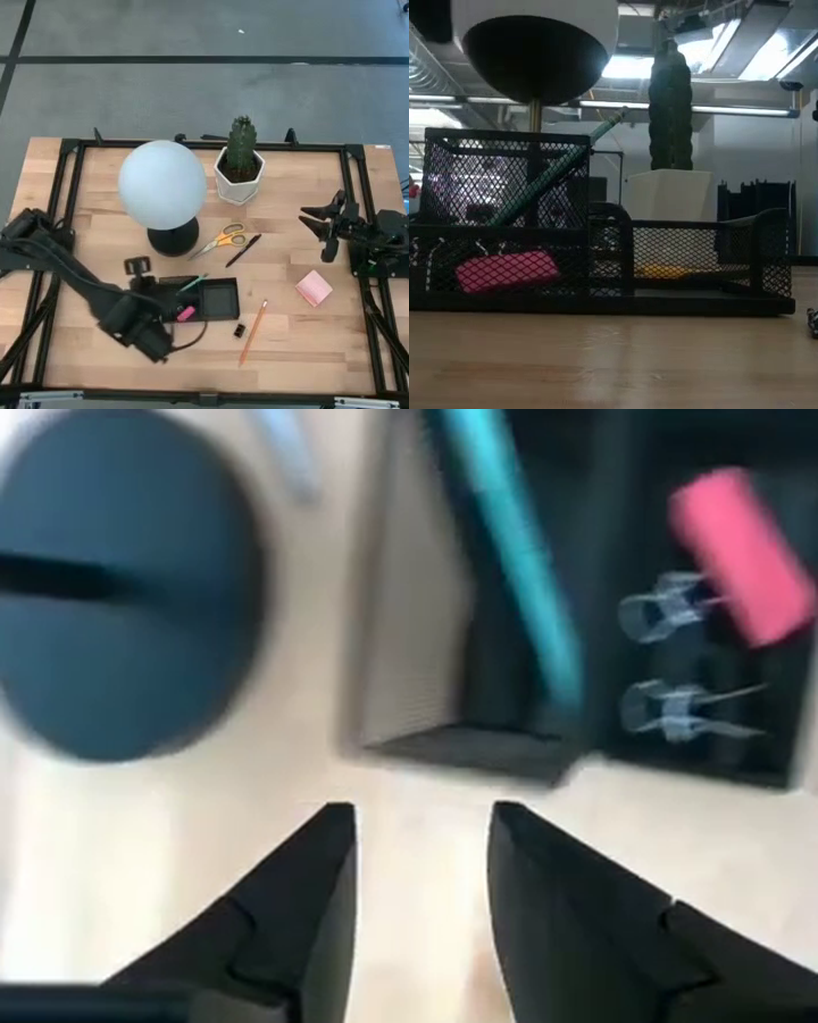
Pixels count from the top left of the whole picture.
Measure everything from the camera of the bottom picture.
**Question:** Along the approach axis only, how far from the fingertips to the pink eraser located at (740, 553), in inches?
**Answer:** 4.7 in

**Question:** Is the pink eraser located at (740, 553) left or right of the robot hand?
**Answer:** right

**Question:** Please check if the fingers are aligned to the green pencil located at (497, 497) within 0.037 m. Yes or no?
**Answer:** no

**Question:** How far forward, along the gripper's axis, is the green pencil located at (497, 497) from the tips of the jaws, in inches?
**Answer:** 4.0 in

